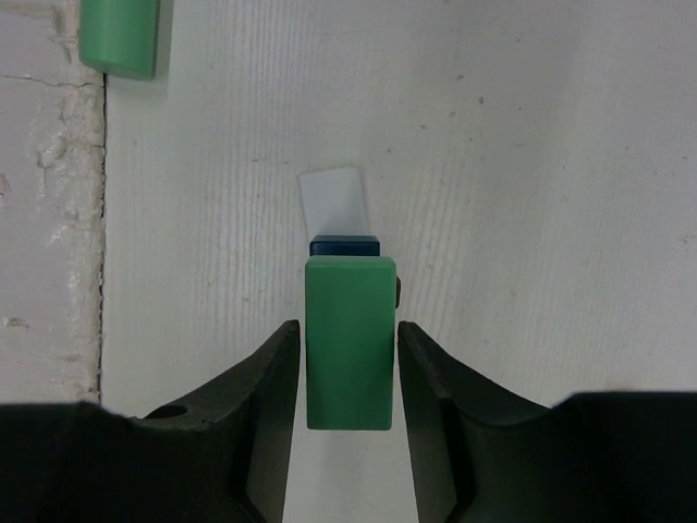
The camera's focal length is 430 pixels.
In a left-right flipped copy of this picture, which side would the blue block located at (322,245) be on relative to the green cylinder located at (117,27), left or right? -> Left
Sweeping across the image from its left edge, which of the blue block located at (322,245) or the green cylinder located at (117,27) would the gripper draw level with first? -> The green cylinder
